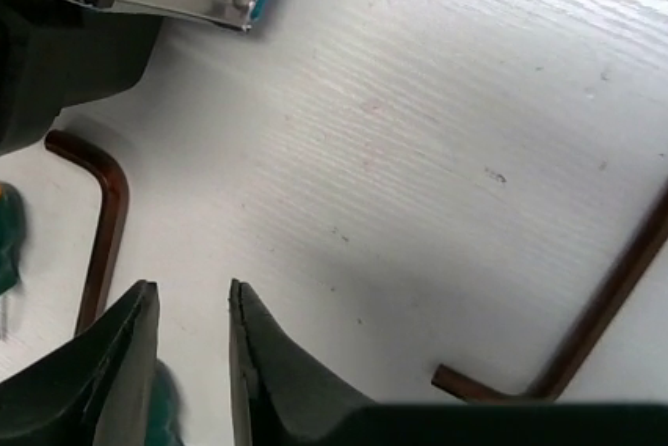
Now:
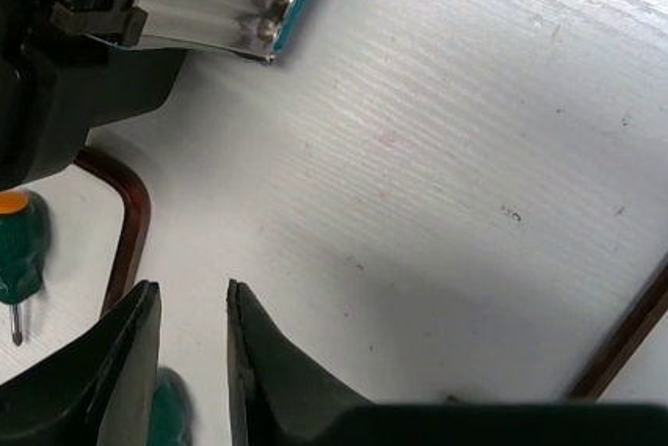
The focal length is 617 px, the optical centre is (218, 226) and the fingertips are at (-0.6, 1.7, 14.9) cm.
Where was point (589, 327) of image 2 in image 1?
[576, 286]
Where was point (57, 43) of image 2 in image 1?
[28, 1]
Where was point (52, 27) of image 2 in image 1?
out of view
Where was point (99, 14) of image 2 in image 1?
out of view
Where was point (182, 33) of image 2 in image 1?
[157, 0]
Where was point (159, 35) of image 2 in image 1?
[133, 1]
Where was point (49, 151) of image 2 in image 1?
[22, 121]
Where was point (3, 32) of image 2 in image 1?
out of view
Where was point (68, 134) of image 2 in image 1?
[42, 101]
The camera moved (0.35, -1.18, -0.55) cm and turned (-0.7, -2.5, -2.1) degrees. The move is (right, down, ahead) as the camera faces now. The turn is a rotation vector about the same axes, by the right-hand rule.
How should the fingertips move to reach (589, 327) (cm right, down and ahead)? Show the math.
Match in image 1: (576, 286)
Lens distortion: small
With the camera's turn undone = (576, 286) rotated by (0.7, 2.5, 2.1) degrees = (610, 294)
Shift in y = 294 - 327 = -33 px
Pixels from centre = 294 - 226 = 68 px
Depth = (focal length × move down - pixels from centre × move ahead) / shift = (617 × (-1.18) - 68 × (-0.55)) / (-33) = (-728.06 - (-37.4)) / (-33) = -690.66 / (-33) = 20.9 cm
Right of the camera ≈ 12.7 cm
Down from the camera ≈ 3.5 cm
From the fingertips = (right, down, depth) - fingertips = (12.7, 3.5, 20.9) - (-0.6, 1.7, 14.9) = (13.3, 1.8, 6.0) cm
Between the fingers? no
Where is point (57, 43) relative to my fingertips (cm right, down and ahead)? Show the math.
Match in image 1: (28, 1)
Lens distortion: small
With the camera's turn undone = (28, 1) rotated by (0.7, 2.5, 2.1) degrees = (65, -11)
Shift in y = -11 - 43 = -54 px
Pixels from centre = -11 - 226 = -237 px
Depth = (focal length × move down - pixels from centre × move ahead) / shift = (617 × (-1.18) - (-237) × (-0.55)) / (-54) = (-728.06 - 130.35) / (-54) = -858.41 / (-54) = 15.9 cm
Right of the camera = (x - centre x) × depth / focal length = (57 - 218) × 15.9 / 617 = -4.1 cm
Down from the camera = (y - centre y) × depth / focal length = (43 - 226) × 15.9 / 617 = -4.7 cm
From the fingertips = (right, down, depth) - fingertips = (-4.1, -4.7, 15.9) - (-0.6, 1.7, 14.9) = (-3.5, -6.4, 1.0) cm
Between the fingers? no
